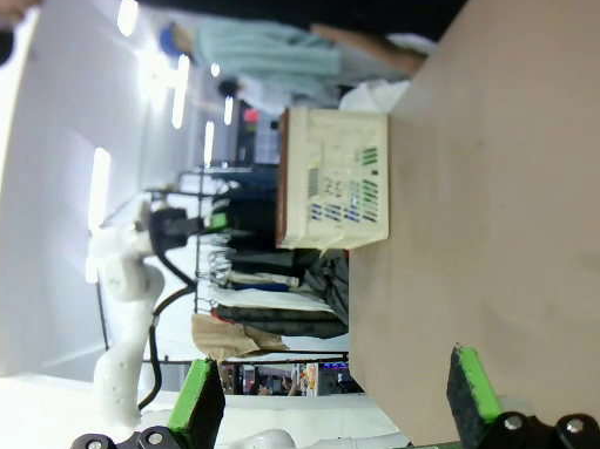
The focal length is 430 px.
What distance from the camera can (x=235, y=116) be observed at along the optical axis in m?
4.91

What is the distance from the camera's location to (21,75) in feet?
7.01

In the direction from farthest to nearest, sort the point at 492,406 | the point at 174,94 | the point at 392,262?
the point at 174,94 → the point at 392,262 → the point at 492,406

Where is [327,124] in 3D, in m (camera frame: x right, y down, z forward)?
(0.051, -0.191, 0.802)

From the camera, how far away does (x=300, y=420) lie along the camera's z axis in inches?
77.44

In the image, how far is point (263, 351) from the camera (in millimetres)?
2167

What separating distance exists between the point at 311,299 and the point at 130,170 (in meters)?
2.39

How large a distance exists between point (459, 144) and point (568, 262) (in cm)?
25.6

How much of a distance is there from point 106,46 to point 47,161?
47.75 inches

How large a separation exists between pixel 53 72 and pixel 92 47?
0.56 metres

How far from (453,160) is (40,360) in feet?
8.75

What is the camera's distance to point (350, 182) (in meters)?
0.81

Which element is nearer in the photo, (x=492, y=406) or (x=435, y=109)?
(x=492, y=406)

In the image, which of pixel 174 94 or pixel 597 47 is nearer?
pixel 597 47

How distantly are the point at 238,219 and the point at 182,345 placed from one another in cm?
101.8

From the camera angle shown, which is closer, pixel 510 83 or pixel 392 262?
pixel 510 83

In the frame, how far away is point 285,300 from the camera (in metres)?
2.05

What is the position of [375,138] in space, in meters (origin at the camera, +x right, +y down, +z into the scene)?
(0.147, -0.169, 0.822)

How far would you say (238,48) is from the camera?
1.71 metres

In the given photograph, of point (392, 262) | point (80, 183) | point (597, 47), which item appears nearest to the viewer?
point (597, 47)

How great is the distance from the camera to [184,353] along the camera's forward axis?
254.2cm

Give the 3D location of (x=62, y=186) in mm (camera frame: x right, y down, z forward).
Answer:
(-1637, -260, 2645)

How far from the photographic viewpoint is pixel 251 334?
213.4cm
